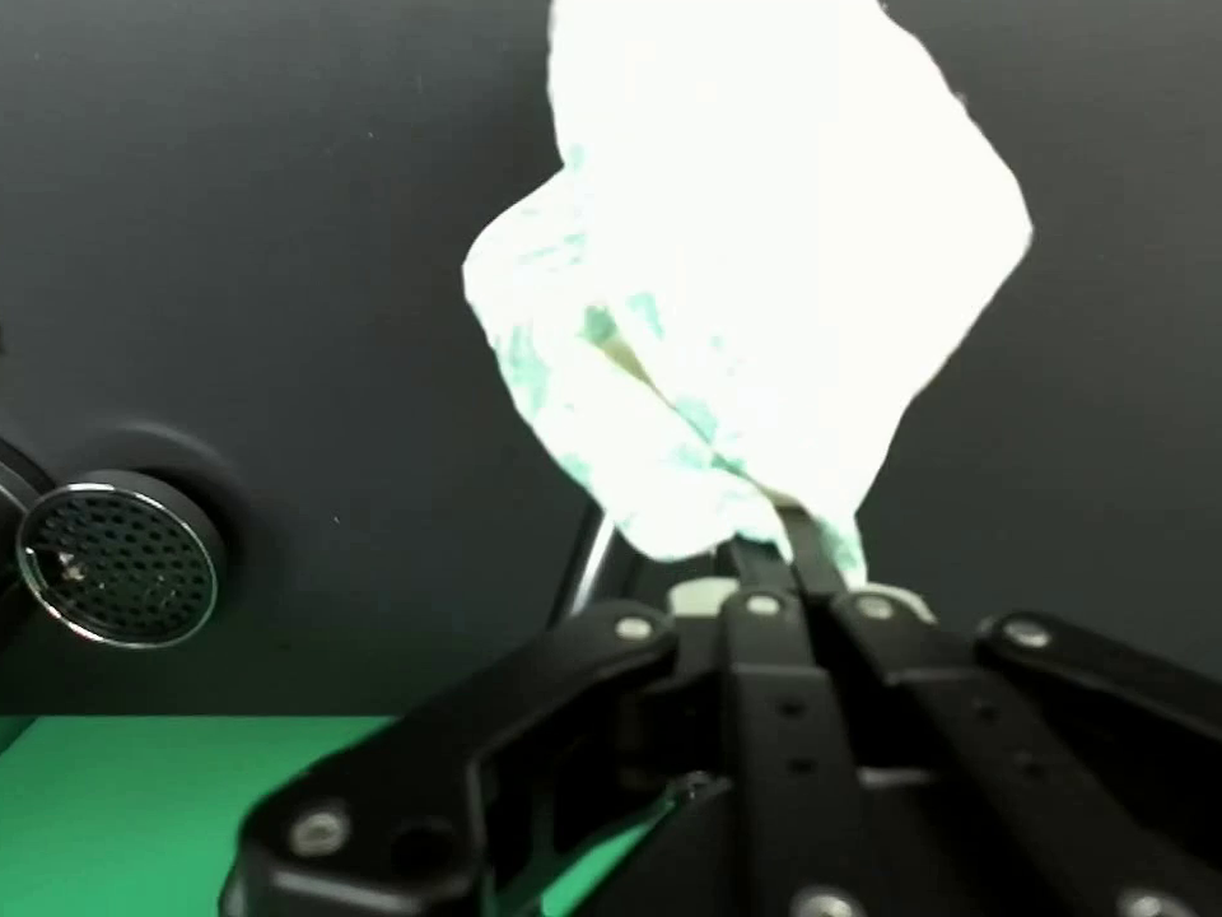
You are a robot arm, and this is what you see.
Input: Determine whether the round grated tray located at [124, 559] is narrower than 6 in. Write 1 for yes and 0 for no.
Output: 1
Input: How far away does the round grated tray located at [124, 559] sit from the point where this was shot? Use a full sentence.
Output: The distance between the lens and the round grated tray located at [124, 559] is 0.428 m.
